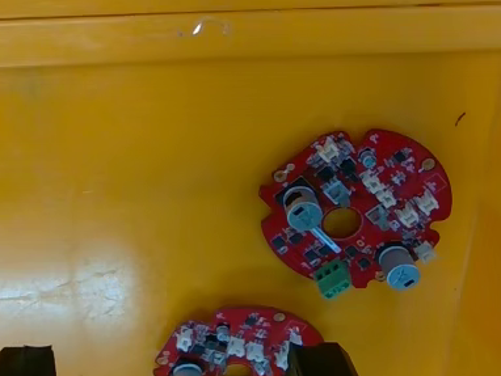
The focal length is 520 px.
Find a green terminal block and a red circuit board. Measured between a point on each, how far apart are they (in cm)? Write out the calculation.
Green terminal block: pixel (335, 278), depth ~ 26.3 cm
Red circuit board: pixel (265, 342), depth ~ 27.0 cm
Offset in the image plane ~ 5.0 cm
Depth offset = 27.0 - 26.3 = 0.7 cm
Distance = sqrt(offset in the image plane**2 + depth offset**2) = sqrt(5.0**2 + 0.7**2) = 5.0 cm
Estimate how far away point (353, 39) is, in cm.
16.8
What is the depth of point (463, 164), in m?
0.26
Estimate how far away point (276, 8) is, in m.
0.16
